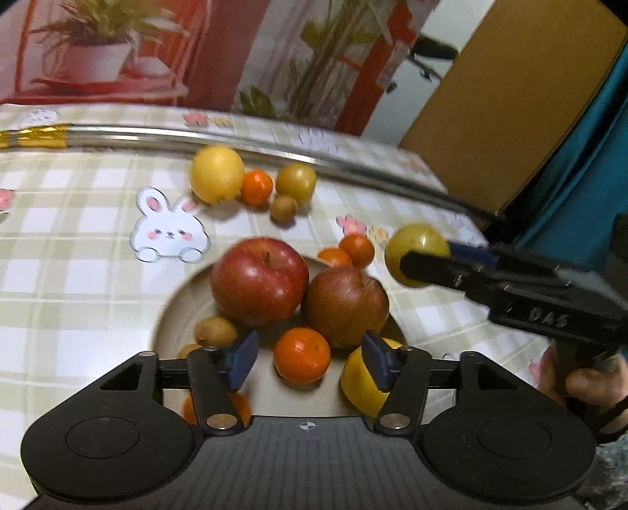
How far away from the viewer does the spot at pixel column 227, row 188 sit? Roughly 25 cm.
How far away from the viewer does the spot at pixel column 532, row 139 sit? Roughly 48 cm.
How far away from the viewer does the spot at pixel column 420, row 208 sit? Roughly 45 cm.
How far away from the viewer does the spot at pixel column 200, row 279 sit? Roughly 20 cm.
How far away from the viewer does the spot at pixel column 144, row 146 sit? Roughly 28 cm.
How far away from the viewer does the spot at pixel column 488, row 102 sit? Roughly 50 cm.
